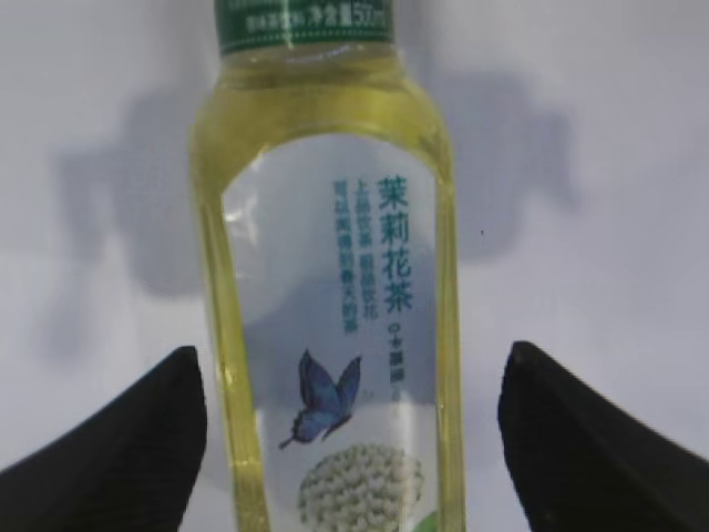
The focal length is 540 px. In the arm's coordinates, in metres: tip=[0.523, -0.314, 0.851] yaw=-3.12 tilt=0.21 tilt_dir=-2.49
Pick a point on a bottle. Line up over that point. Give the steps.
Bottle: pixel (331, 277)
Spot straight below the gripper: (351, 360)
Error right in the image ≈ -0.006 m
Error up in the image ≈ 0.022 m
Image right, in the arm's axes = (cos(yaw), sin(yaw)) = (cos(-3.12), sin(-3.12)) = (-1.000, -0.022)
Image up, in the arm's axes = (-sin(yaw), cos(yaw)) = (0.022, -1.000)
Move = error right × image right + error up × image up = -0.006 × (-1.000, -0.022) + 0.022 × (0.022, -1.000) = (0.006, -0.022) m
New position = tip + move = (0.523, -0.314) + (0.006, -0.022) = (0.529, -0.336) m
Length of the move = √(0.006² + (-0.022)²) = 0.023 m
Lined up before the move (within 0.02 m)? 0.023 ≥ 0.02, so no
